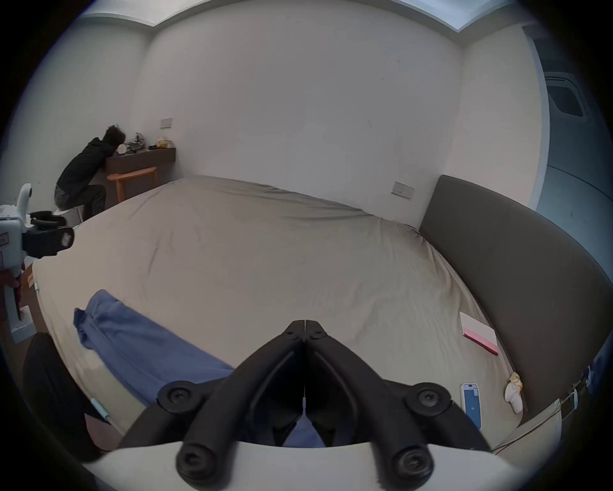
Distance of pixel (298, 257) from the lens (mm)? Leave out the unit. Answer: 635
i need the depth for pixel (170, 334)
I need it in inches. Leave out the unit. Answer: 11
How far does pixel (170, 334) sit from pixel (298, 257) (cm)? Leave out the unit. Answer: 46
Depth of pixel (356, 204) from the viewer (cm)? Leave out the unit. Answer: 135
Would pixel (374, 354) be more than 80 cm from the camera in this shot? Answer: no
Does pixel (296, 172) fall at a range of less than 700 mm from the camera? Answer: no
